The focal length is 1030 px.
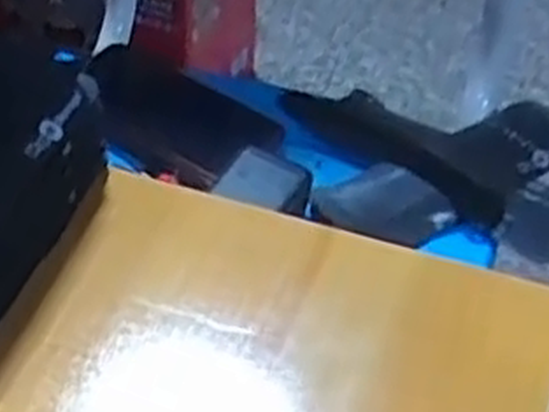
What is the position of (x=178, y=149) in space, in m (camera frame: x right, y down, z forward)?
(-0.075, -0.043, 0.796)

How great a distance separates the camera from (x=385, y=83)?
1.917 metres

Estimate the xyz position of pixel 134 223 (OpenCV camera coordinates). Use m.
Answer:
(-0.085, 0.011, 0.616)

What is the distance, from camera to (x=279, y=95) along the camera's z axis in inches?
34.23

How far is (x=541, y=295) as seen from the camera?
586 millimetres

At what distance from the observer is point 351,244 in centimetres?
59.8

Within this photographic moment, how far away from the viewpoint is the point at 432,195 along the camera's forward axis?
76.1cm

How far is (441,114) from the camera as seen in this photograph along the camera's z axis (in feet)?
6.066

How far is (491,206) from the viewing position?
75.9cm

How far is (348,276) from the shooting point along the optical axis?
584 millimetres

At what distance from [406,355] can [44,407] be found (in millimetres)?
189

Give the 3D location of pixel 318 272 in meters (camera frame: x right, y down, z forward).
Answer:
(0.024, 0.037, 0.584)

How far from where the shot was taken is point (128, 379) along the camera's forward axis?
0.514 m
